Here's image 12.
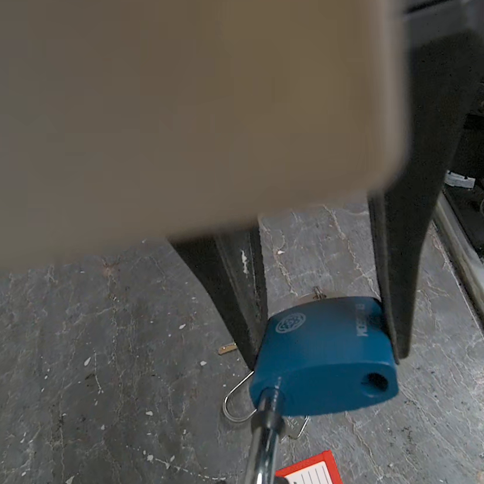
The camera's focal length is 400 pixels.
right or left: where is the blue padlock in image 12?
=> right
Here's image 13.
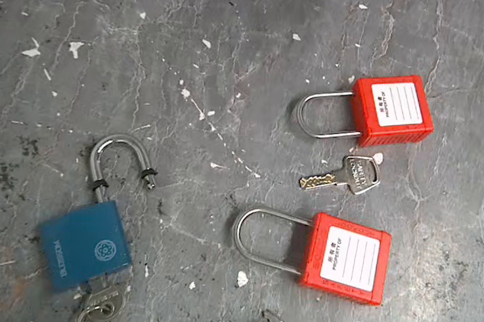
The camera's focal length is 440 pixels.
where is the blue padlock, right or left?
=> left
